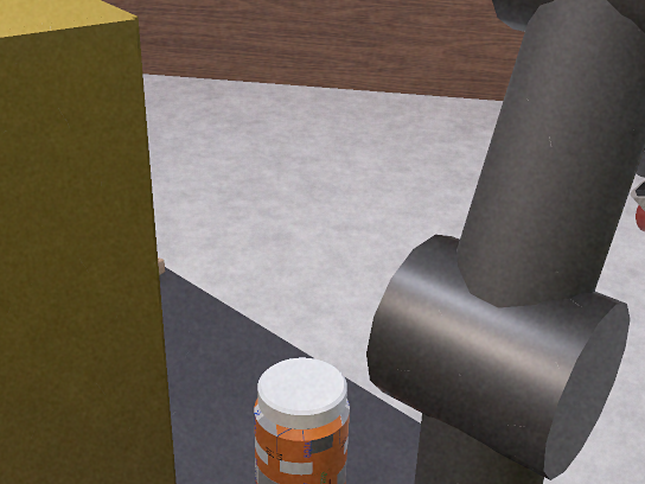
**Question:** Judging from the image, how far is the spot at [192, 210] from the jar near [301, 440], in metres? No need to be exact. Number only.
**Answer:** 1.84

**Question:** Find the distance between the spot at [36, 44] and the spot at [319, 379]. I need it in metres. No need to be exact. Number only.
**Answer:** 0.29

**Question:** How far into the scene is the spot at [532, 248], counting from the camera, in metres? No need to be exact. Number only.
**Answer:** 0.36

**Question:** Checking: how far is the jar near [301, 440] from my camera right now, in metres? No need to be exact. Number only.
**Answer:** 0.50

**Question:** Q: distance between the spot at [642, 287] and the spot at [644, 16], in metres? No need to be exact. Number only.
**Answer:** 1.80

